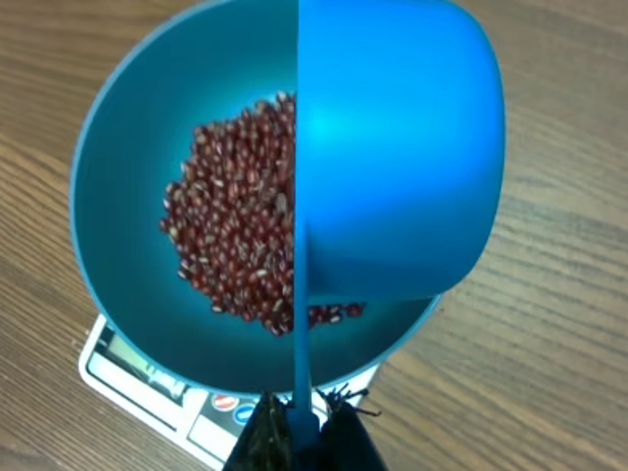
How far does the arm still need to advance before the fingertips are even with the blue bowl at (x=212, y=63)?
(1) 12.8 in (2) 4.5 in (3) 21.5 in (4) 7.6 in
4
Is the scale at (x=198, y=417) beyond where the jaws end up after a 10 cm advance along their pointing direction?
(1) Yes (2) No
1
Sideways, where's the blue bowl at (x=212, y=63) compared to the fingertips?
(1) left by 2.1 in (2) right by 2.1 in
1
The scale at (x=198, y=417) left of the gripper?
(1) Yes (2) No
1
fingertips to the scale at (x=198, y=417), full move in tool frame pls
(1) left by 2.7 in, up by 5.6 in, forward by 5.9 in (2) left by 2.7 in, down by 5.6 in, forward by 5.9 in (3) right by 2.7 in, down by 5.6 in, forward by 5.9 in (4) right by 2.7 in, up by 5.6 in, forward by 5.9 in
2
